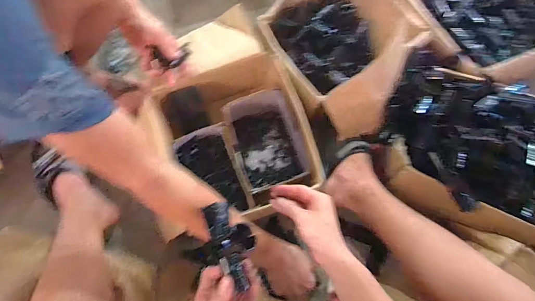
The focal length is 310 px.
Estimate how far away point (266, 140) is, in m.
0.656
